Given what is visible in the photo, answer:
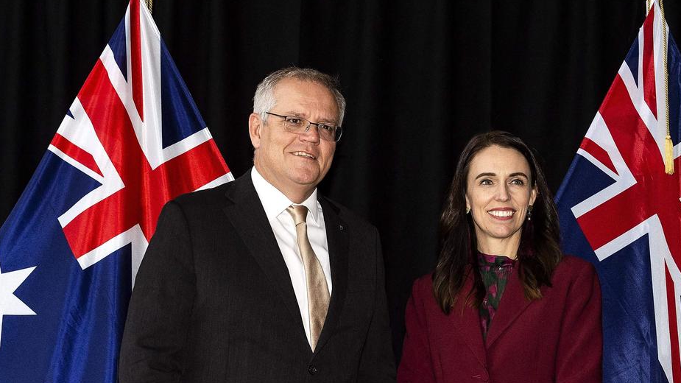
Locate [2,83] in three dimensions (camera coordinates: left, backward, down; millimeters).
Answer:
(1424, -3295, -455)

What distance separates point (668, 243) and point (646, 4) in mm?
1086

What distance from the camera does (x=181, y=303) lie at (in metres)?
2.03

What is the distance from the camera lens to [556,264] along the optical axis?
2331mm

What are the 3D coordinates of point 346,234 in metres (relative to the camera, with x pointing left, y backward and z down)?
(-0.02, -2.40, 0.14)

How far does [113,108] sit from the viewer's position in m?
2.89

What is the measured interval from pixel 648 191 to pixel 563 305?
983mm

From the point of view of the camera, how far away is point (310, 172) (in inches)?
87.9

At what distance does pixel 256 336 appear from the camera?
2.07 meters

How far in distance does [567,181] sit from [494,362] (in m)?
1.07

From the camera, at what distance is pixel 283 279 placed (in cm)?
211

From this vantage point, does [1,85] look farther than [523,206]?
Yes

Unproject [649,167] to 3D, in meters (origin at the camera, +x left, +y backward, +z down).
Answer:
(-1.25, -3.00, -0.10)

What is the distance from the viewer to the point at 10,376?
2666 mm

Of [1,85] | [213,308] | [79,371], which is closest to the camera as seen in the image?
[213,308]

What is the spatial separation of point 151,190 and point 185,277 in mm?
908

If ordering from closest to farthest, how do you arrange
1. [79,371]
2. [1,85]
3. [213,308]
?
[213,308] < [79,371] < [1,85]

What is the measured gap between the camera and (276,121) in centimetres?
229

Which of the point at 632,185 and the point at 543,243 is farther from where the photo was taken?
the point at 632,185

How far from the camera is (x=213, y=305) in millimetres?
2063

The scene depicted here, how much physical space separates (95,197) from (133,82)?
0.49 metres

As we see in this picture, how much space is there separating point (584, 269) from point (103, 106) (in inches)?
71.8

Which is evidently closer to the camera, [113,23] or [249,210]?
[249,210]
